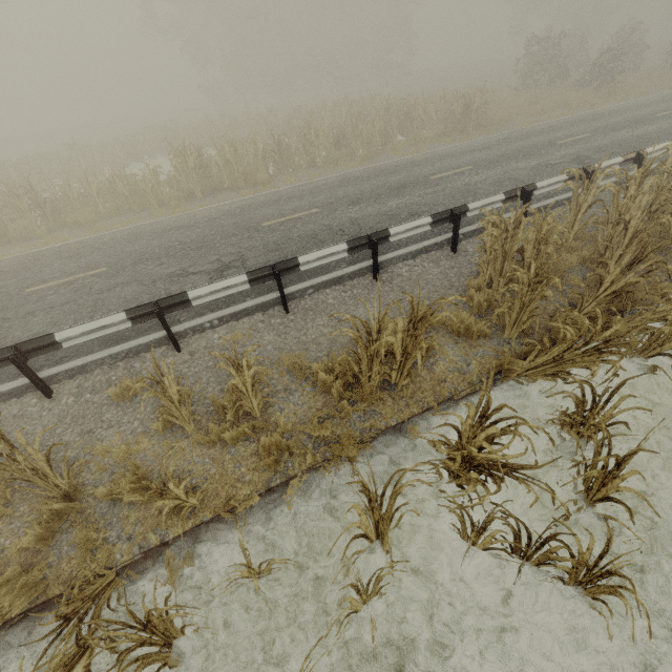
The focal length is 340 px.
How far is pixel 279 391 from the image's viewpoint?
16.2ft

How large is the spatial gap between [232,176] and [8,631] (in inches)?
549

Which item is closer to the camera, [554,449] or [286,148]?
[554,449]

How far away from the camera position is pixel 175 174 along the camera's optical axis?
13.3 metres

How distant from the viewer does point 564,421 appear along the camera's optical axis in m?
4.07

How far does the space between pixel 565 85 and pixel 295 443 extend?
32.6 metres

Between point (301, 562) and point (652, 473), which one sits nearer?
point (301, 562)

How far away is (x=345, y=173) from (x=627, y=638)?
45.5ft

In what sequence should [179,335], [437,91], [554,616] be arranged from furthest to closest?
[437,91] > [179,335] > [554,616]

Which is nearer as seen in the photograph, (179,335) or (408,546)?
(408,546)

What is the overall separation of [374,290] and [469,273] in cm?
199

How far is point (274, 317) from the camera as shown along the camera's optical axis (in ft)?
21.0

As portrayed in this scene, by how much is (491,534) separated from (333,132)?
18.4 meters

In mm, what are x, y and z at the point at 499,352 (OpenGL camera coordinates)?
(2508, -250, -5160)

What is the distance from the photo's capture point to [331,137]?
52.5 ft

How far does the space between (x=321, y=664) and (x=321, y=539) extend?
1065mm

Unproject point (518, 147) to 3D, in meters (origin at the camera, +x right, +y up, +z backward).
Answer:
(6.99, 7.24, -12.90)

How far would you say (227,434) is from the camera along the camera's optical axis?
420 centimetres

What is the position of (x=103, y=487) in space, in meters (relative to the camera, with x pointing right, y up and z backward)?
(-2.81, -1.83, -4.05)

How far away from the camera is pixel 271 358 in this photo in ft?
18.1

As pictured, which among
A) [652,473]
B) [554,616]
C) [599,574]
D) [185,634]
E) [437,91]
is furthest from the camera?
[437,91]
